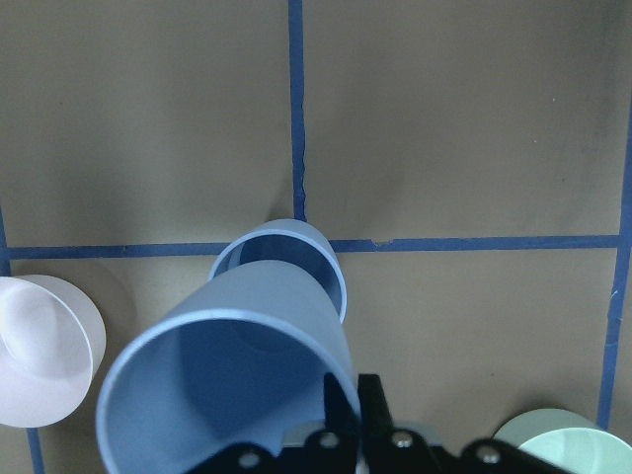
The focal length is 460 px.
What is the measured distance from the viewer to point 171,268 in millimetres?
358

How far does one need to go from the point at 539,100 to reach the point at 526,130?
0.073 feet

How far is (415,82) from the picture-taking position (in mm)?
324

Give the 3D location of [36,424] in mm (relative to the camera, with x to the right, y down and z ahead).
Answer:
(-213, 141, 344)

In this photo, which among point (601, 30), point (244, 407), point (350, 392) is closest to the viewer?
point (350, 392)

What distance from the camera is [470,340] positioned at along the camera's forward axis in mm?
361

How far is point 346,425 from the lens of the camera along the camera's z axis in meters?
0.123

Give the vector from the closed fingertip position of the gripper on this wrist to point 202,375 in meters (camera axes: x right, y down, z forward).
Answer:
(-0.062, 0.003, 0.040)

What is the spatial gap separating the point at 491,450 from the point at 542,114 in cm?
28.6

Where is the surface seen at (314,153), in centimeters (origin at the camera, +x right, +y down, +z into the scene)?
(-0.3, -6.1, 33.7)

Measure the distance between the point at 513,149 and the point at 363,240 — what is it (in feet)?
0.414

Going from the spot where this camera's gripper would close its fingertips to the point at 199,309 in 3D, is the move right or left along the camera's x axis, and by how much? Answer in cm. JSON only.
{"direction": "left", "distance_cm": 4.7}

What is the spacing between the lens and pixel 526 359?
0.363 metres

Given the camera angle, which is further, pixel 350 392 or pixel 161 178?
pixel 161 178

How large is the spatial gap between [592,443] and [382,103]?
318 millimetres

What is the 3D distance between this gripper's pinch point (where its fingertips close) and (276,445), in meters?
0.046

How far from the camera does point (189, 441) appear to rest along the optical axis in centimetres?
17.0

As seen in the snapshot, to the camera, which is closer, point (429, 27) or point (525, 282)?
point (429, 27)

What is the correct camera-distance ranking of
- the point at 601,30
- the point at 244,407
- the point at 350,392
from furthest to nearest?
the point at 601,30, the point at 244,407, the point at 350,392

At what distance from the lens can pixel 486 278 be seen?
0.351m

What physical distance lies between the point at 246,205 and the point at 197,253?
54 mm

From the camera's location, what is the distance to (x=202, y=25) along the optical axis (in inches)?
12.69

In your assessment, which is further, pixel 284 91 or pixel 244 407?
pixel 284 91

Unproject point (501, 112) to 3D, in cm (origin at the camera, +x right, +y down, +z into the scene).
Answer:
(13.0, -8.9, 32.6)

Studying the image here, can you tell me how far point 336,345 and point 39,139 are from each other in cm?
31.0

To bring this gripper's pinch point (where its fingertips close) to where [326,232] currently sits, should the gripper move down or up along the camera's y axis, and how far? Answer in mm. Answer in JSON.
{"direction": "up", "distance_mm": 61}

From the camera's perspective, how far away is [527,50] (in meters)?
0.317
